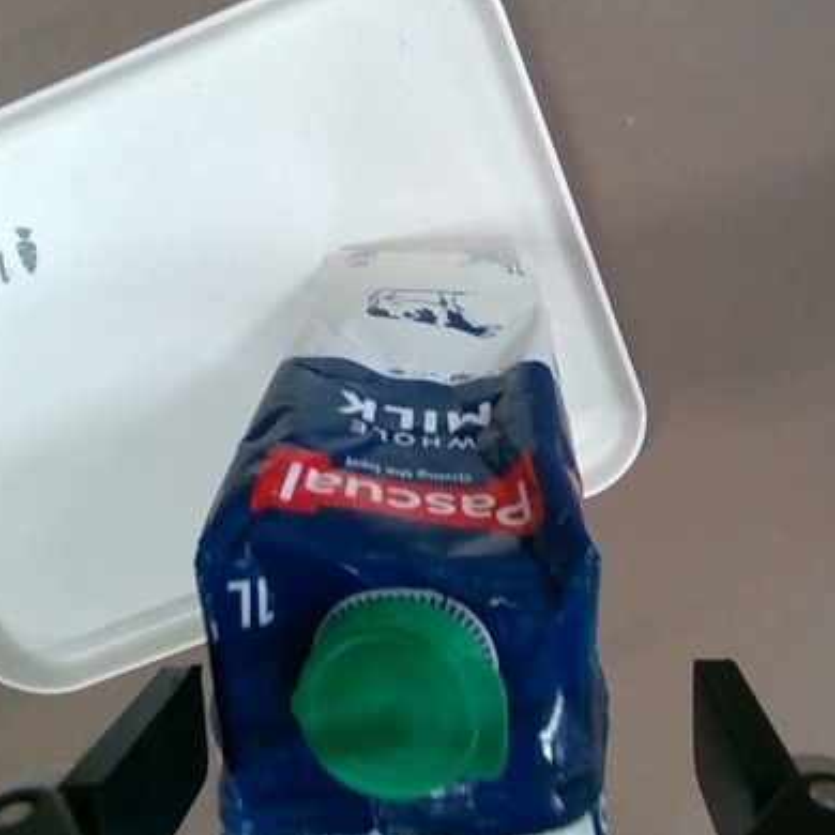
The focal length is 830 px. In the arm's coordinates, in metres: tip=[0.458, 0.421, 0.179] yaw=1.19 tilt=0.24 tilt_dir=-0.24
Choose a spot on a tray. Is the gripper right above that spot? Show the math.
Tray: pixel (63, 285)
Spot straight below the gripper: (449, 675)
Error right in the image ≈ -0.144 m
Error up in the image ≈ 0.040 m
Image right, in the arm's axes = (cos(yaw), sin(yaw)) = (cos(1.19), sin(1.19)) = (0.372, 0.928)
Image up, in the arm's axes = (-sin(yaw), cos(yaw)) = (-0.928, 0.372)
Move = error right × image right + error up × image up = -0.144 × (0.372, 0.928) + 0.040 × (-0.928, 0.372) = (-0.091, -0.119) m
Target = tip + move = (0.458, 0.421) + (-0.091, -0.119) = (0.367, 0.302) m
Distance to move = √((-0.091)² + (-0.119)²) = 0.150 m
Lined up (within 0.02 m)? 0.150 ≥ 0.02, so no
